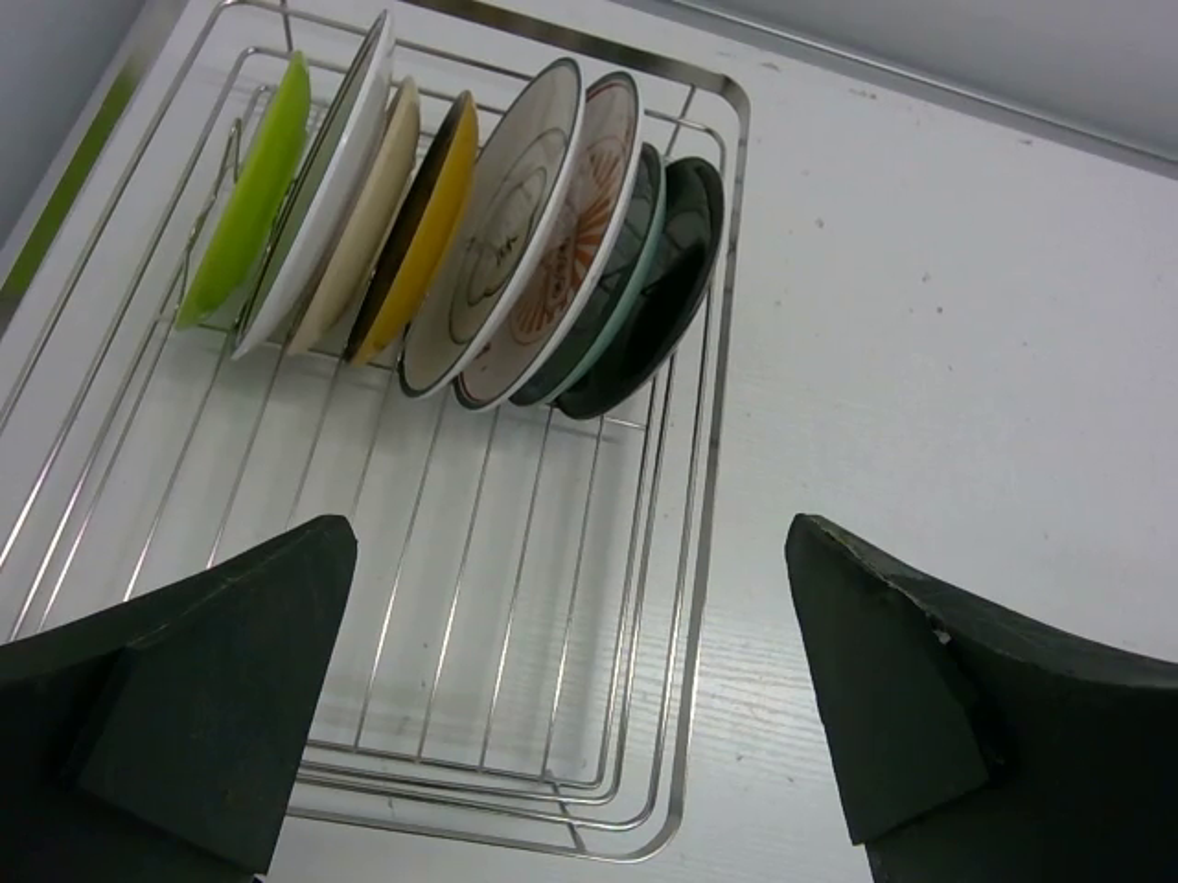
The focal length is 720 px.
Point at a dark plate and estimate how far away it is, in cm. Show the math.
Location: (659, 317)
Edges: (600, 414), (715, 169)
Apparent span = √((715 − 600)² + (414 − 169)²) = 271 px
Actual span ≈ 12.7 cm
Depth = focal length × actual span / apparent span = 720 × 12.7 / 271 = 33.7 cm
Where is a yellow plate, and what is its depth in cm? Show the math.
Location: (418, 240)
Edges: (363, 364), (475, 114)
Apparent span = √((475 − 363)² + (364 − 114)²) = 274 px
Actual span ≈ 12.5 cm
Depth = focal length × actual span / apparent span = 720 × 12.5 / 274 = 32.8 cm
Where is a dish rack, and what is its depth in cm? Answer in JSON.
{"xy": [508, 690], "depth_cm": 37.2}
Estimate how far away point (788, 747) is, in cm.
39.0
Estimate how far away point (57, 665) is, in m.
0.072
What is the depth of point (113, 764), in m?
0.077
